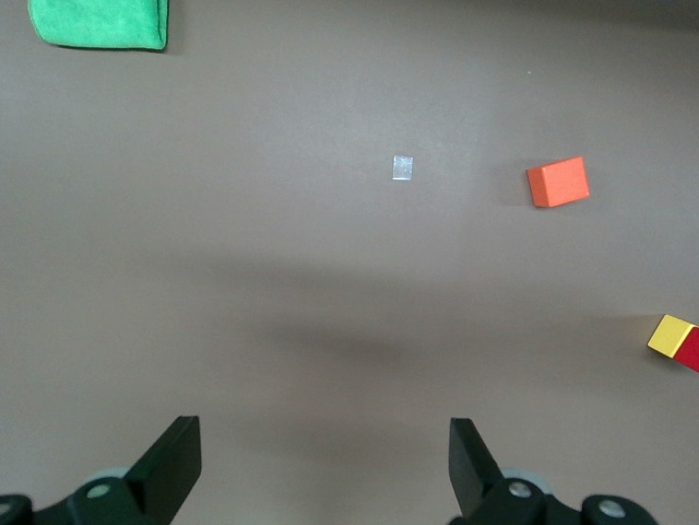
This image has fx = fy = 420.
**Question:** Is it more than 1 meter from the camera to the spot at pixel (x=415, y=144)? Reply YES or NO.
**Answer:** NO

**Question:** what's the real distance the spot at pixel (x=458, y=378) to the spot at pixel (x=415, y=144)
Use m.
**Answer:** Roughly 0.324 meters.

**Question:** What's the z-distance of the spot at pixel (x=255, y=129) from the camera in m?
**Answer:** Depth: 0.539 meters.

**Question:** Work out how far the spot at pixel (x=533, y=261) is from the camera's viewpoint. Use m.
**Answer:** About 0.561 meters.

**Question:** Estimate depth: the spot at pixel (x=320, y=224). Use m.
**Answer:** 0.559 meters, roughly.

